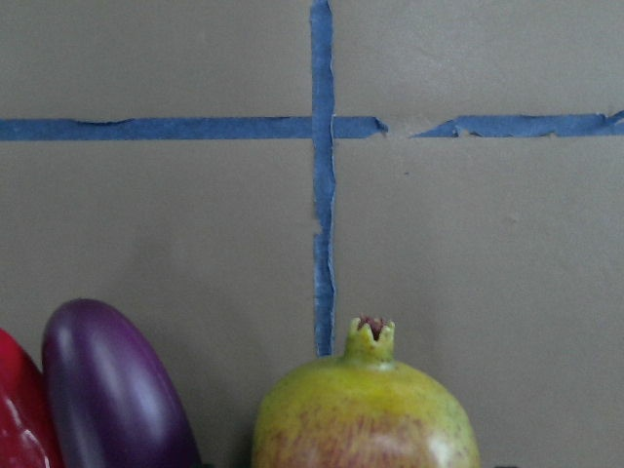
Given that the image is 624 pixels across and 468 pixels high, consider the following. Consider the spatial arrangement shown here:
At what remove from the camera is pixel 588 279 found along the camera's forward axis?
0.191m

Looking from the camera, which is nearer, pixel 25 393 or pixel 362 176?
pixel 25 393

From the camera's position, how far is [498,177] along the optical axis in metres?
0.196

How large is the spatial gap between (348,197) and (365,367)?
0.080 metres

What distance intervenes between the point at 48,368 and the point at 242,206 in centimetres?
9.3

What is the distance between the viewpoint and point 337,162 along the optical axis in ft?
0.645

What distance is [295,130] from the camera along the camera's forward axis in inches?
7.81

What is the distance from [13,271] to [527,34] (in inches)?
9.80

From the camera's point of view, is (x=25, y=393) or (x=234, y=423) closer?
(x=25, y=393)

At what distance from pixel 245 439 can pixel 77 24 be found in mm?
197

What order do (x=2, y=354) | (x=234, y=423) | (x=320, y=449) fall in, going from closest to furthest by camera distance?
(x=320, y=449) → (x=2, y=354) → (x=234, y=423)

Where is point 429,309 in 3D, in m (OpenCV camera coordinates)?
(0.049, 0.032, 0.189)

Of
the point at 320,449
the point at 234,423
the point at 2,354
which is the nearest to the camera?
the point at 320,449

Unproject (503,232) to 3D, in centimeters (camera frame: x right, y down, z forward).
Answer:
(8.1, 0.0, 19.3)

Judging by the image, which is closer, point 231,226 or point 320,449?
point 320,449

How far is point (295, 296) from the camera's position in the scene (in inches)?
7.47

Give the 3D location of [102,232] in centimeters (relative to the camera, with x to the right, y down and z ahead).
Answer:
(-9.0, 0.0, 19.3)

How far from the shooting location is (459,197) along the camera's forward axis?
0.639 feet

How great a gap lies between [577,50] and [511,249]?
3.80 inches

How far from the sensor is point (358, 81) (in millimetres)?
201

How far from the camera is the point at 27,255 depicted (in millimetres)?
192

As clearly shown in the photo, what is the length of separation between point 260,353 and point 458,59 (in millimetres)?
155

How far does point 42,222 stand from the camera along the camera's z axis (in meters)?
0.194
